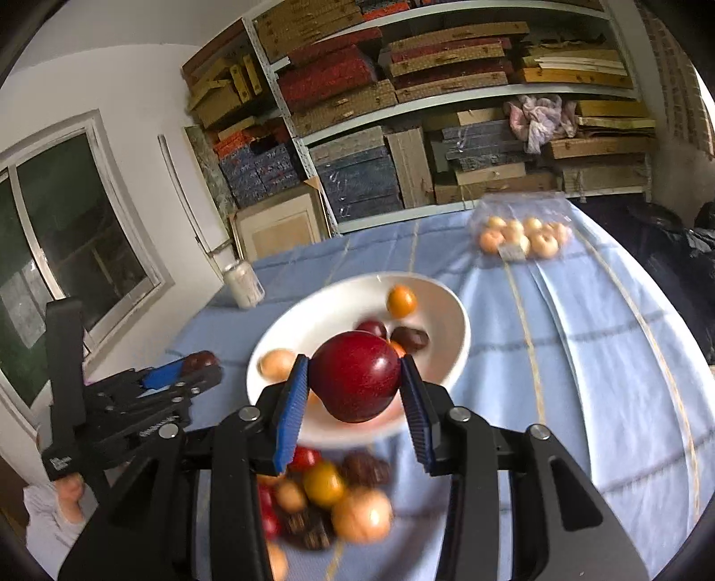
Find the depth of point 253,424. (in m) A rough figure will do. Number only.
0.07
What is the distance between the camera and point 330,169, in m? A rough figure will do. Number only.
1.32
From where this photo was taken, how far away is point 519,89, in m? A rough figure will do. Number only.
0.79
